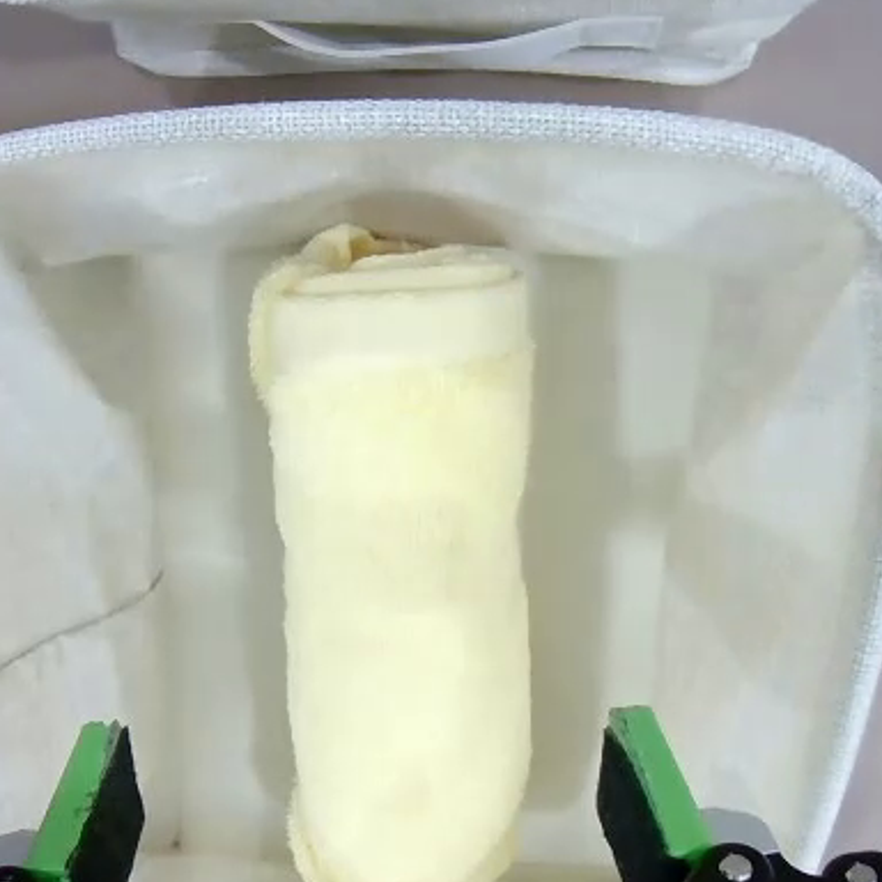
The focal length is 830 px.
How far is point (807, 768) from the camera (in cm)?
16.4
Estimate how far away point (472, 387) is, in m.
0.21
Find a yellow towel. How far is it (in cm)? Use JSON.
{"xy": [391, 347], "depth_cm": 20.4}
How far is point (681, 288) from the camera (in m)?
0.25
